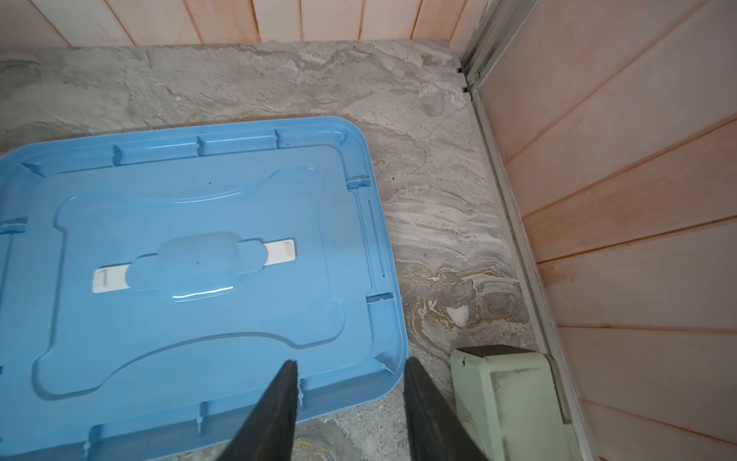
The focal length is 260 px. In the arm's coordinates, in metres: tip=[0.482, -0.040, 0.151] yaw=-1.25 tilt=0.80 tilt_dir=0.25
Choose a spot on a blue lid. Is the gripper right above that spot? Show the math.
Blue lid: pixel (195, 248)
Going straight down, the gripper lands at: (336, 343)
Offset right in the image ≈ -0.127 m
Offset up in the image ≈ 0.075 m
Image right, in the arm's axes = (cos(yaw), sin(yaw)) = (cos(-1.25), sin(-1.25)) = (0.315, -0.949)
Image up, in the arm's axes = (-sin(yaw), cos(yaw)) = (0.949, 0.315)
Move = offset right * image right + offset up * image up = -0.127 * (0.315, -0.949) + 0.075 * (0.949, 0.315) = (0.031, 0.144) m
Goal = tip + move = (0.482, -0.040) + (0.031, 0.144) = (0.513, 0.104) m
Distance to move = sqrt(0.031^2 + 0.144^2) = 0.147 m
Lined up (within 0.02 m)? 0.147 >= 0.02, so no
